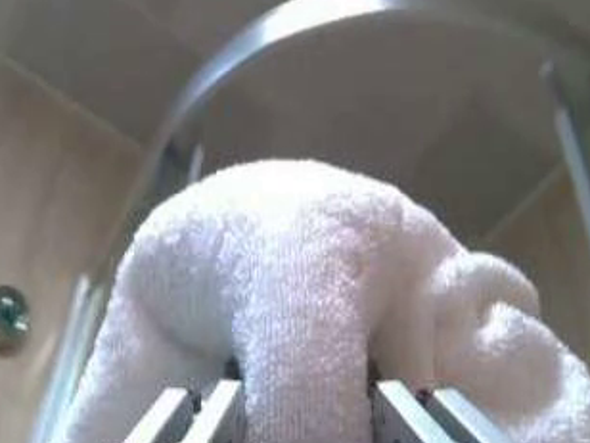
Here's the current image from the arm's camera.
the surface at 345,83 z-depth: 1.37 m
deeper object, the surface at 554,263 vs the surface at 48,338: the surface at 554,263
depth reading for the surface at 43,417: 1.11 m
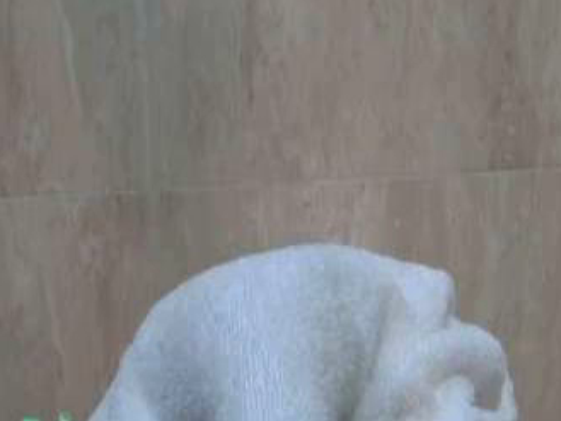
the surface at 57,24 z-depth: 0.41 m
deeper object, the surface at 229,316 vs the surface at 302,31: the surface at 302,31
depth reading for the towel at pixel 292,358: 0.20 m
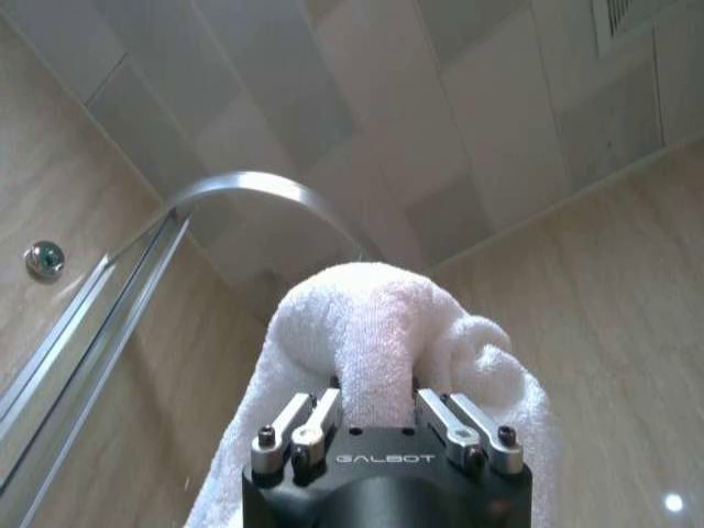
the surface at 400,231 z-depth: 1.56 m
deeper object, the surface at 133,364 vs the surface at 117,330: the surface at 133,364
depth reading for the surface at 634,410: 0.96 m
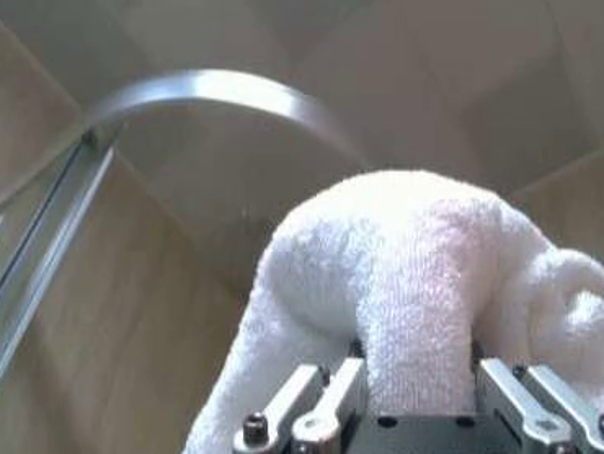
the surface at 498,172 z-depth: 1.44 m
deeper object, the surface at 577,170 vs the surface at 164,185: the surface at 164,185
depth reading for the surface at 115,43: 1.47 m
